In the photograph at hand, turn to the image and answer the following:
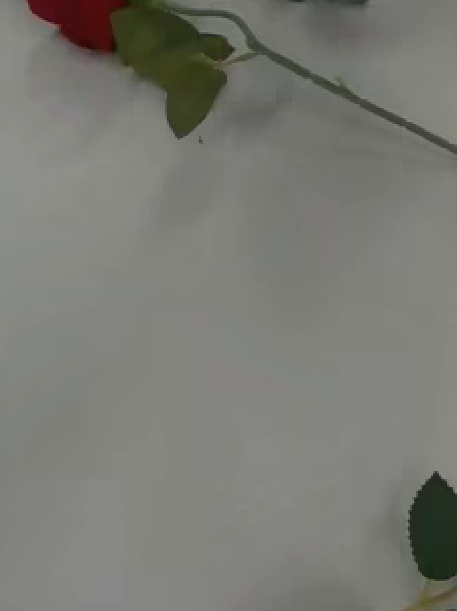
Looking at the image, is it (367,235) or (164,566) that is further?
(367,235)

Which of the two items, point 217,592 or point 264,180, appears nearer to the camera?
point 217,592

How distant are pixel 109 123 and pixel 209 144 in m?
0.062

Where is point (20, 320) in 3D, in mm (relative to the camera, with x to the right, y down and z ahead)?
(-105, 6, 408)

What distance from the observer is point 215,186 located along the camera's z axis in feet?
1.497

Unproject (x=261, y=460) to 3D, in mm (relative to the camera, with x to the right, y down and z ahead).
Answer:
(17, 74, 385)

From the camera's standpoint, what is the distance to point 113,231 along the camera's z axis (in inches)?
17.17

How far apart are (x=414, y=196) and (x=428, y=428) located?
0.148 meters

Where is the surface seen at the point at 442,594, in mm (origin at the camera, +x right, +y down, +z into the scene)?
(99, 133, 362)

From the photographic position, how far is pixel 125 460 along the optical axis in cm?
38.0

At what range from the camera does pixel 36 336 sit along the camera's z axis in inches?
15.93

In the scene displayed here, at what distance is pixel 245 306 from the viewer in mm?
422

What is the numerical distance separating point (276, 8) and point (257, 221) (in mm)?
183

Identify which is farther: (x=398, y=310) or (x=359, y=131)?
(x=359, y=131)

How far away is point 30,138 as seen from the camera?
1.511 ft

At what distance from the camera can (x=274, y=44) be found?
516 millimetres

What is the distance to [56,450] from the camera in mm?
380

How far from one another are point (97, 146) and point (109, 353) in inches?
5.26

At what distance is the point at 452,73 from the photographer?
0.520 metres

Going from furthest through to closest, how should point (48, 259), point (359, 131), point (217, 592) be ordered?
point (359, 131), point (48, 259), point (217, 592)

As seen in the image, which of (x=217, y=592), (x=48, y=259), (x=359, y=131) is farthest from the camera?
(x=359, y=131)

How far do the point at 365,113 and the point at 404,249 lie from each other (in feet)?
0.345

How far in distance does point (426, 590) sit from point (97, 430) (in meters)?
0.171
